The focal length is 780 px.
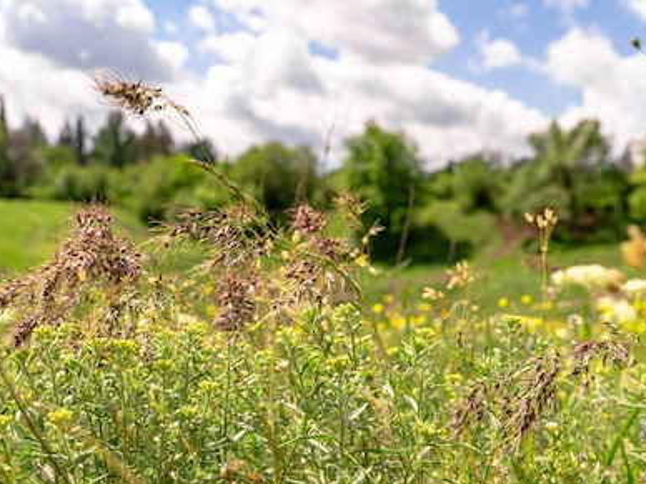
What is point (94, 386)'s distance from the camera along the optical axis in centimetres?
189

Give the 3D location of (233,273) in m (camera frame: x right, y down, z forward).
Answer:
(-0.24, 0.08, 2.06)

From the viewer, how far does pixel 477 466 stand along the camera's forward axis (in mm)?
2369

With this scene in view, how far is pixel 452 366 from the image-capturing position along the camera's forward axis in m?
2.99

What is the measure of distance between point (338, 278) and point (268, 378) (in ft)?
1.27

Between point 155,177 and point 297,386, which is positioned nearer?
point 297,386

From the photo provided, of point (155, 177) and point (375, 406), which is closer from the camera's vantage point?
point (375, 406)

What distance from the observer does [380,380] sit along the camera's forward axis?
7.13 ft

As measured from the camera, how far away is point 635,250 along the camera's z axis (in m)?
1.07

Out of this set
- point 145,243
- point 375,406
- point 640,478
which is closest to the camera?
point 375,406

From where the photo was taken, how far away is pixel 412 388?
251 cm

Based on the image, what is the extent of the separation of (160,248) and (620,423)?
196 centimetres

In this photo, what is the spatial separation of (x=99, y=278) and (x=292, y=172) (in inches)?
1799

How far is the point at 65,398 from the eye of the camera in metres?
1.87

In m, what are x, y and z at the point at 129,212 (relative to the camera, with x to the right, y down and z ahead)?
(-13.19, -2.03, 52.75)

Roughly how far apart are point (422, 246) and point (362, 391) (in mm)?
42624

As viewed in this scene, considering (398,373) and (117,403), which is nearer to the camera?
(117,403)

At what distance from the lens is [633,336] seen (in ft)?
5.73

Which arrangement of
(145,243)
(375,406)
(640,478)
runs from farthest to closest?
(640,478) > (145,243) > (375,406)

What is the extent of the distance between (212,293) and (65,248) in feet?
1.30

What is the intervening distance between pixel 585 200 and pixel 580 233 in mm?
2035

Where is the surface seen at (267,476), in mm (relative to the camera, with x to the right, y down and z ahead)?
(-145, 608, 1999)

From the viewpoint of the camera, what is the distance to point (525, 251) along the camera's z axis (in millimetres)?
40466
